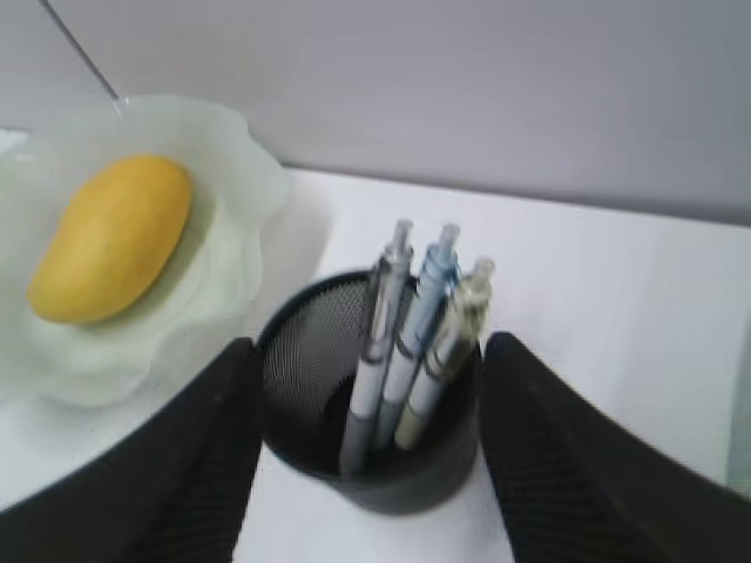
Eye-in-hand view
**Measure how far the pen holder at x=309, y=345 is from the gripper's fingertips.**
Estimated at 13 centimeters.

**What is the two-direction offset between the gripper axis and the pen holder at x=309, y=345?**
Move 2 centimeters left and 6 centimeters down.

